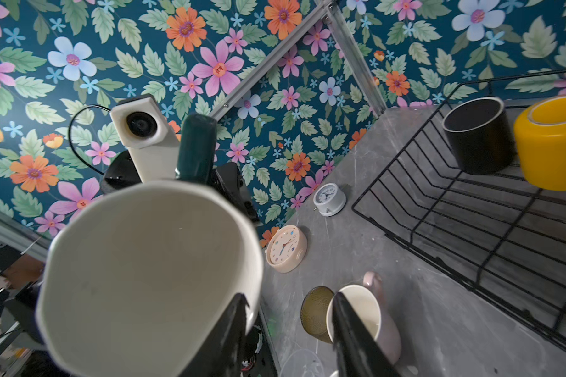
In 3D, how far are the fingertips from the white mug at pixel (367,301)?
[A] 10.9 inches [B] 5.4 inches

A

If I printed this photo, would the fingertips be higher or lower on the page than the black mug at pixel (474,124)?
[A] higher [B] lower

B

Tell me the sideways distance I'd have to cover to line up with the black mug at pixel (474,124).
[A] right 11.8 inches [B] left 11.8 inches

A

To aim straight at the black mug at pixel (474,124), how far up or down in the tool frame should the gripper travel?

Up 0.5 inches.

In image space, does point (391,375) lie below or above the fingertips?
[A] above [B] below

B

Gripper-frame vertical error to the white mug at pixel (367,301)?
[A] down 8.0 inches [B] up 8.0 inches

A

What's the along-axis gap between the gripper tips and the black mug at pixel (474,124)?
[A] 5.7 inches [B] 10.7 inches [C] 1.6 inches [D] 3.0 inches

B

